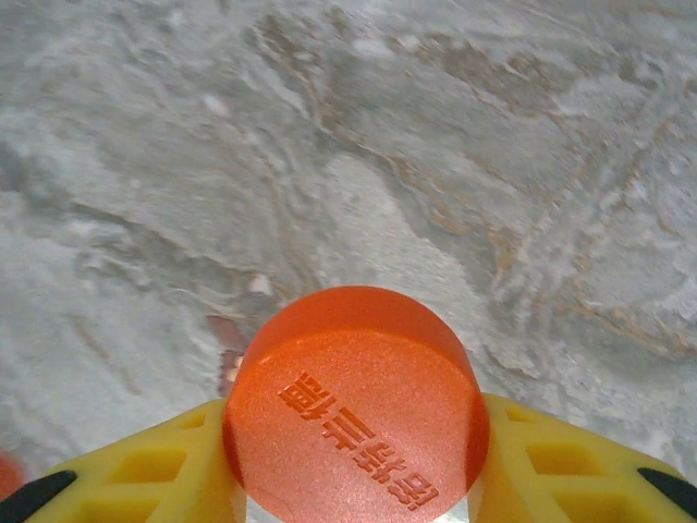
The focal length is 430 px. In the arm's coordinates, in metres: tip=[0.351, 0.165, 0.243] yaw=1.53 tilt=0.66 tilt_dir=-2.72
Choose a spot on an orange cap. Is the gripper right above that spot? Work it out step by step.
Orange cap: at (356, 420)
Going straight down, the gripper lands at: (354, 423)
Gap right in the image ≈ 0.005 m
Gap up in the image ≈ 0.004 m
Image right, in the arm's axes = (cos(yaw), sin(yaw)) = (cos(1.53), sin(1.53)) = (0.041, 0.999)
Image up, in the arm's axes = (-sin(yaw), cos(yaw)) = (-0.999, 0.041)
Move = gap right × image right + gap up × image up = 0.005 × (0.041, 0.999) + 0.004 × (-0.999, 0.041) = (-0.004, 0.005) m
Target = tip + move = (0.351, 0.165) + (-0.004, 0.005) = (0.347, 0.170) m
Distance to move = √((-0.004)² + 0.005²) = 0.006 m
Lined up (within 0.02 m)? 0.006 < 0.02, so yes
